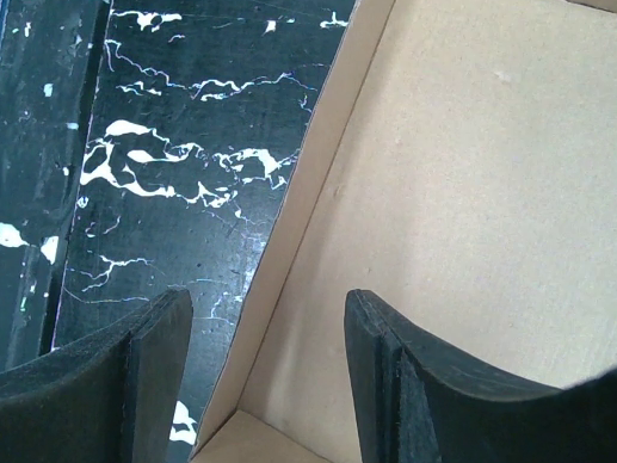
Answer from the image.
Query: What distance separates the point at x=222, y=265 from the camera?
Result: 24.6 cm
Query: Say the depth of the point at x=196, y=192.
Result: 25.2 cm
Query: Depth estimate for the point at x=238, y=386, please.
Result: 22.1 cm
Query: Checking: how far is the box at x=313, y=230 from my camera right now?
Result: 24.0 cm
